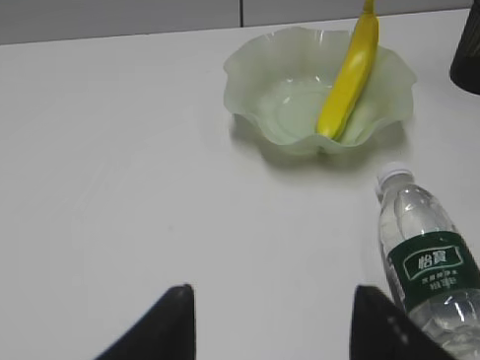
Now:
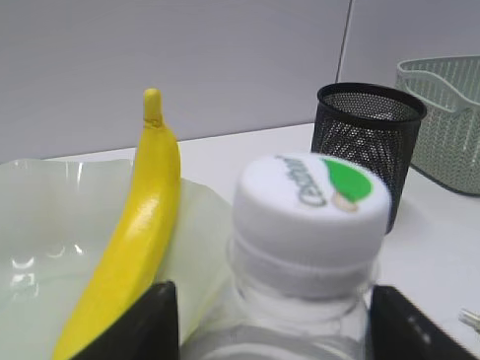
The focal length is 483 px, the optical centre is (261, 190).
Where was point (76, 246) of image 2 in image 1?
[316, 77]
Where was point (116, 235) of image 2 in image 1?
[343, 72]
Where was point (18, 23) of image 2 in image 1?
out of view
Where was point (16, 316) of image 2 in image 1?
[290, 106]
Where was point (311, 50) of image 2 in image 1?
out of view
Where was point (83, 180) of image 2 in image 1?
[323, 41]
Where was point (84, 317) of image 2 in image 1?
[328, 107]
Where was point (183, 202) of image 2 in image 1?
[378, 58]
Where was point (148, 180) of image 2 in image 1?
[361, 43]
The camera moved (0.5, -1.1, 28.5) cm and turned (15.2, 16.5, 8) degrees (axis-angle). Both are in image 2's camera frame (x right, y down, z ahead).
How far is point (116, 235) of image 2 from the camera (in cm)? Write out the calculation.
In image 1: (343, 72)
Lens distortion: small
Without the rotation = (343, 72) rotated by (-15.2, -16.5, -8) degrees = (194, 203)
Shift in x = 194 - 116 = 78 px
Pixels from centre = 194 - 261 = -67 px
Depth = (focal length * move right - pixels from centre * move ahead) / shift = (483 * 0.5 - (-67) * 28.5) / 78 = (241.5 - (-1909.5)) / 78 = 2151 / 78 = 27.6 cm
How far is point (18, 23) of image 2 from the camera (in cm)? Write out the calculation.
In image 1: out of view, so can't triangulate
Depth by eye ≈ 38.9 cm
